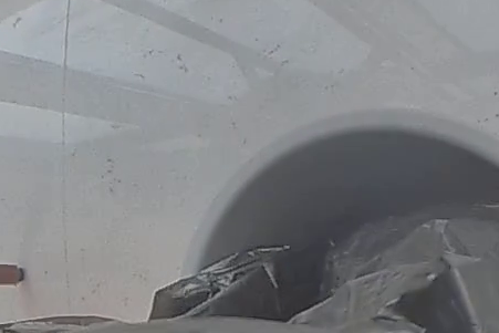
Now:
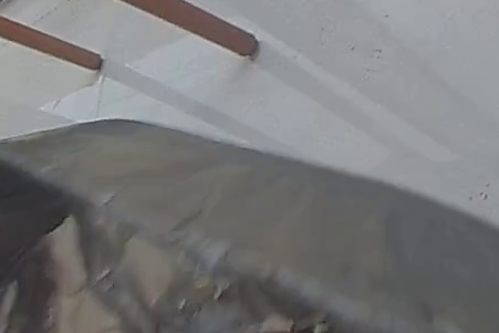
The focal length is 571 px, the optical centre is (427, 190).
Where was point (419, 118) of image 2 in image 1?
[444, 2]
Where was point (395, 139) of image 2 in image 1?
[420, 24]
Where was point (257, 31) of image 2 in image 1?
out of view
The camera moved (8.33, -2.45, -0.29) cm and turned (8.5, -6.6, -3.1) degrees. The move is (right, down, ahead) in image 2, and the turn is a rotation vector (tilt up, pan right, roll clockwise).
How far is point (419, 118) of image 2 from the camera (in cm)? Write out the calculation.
Match in image 1: (444, 2)
Lens distortion: small
With the camera's turn undone = (444, 2) rotated by (-8.5, 6.6, 3.1) degrees = (516, 94)
Shift in x = 516 - 419 = 97 px
Pixels from centre = 516 - 427 = 89 px
Depth = (focal length · move right - pixels from centre · move ahead) / shift = (571 · 8.33 - 89 · (-0.29)) / 97 = (4756.43 - (-25.81)) / 97 = 4782.24 / 97 = 49.3 cm
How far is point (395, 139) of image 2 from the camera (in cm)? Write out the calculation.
Match in image 1: (420, 24)
Lens distortion: small
With the camera's turn undone = (420, 24) rotated by (-8.5, 6.6, 3.1) degrees = (492, 114)
Shift in x = 492 - 395 = 97 px
Pixels from centre = 492 - 427 = 65 px
Depth = (focal length · move right - pixels from centre · move ahead) / shift = (571 · 8.33 - 65 · (-0.29)) / 97 = (4756.43 - (-18.85)) / 97 = 4775.28 / 97 = 49.2 cm
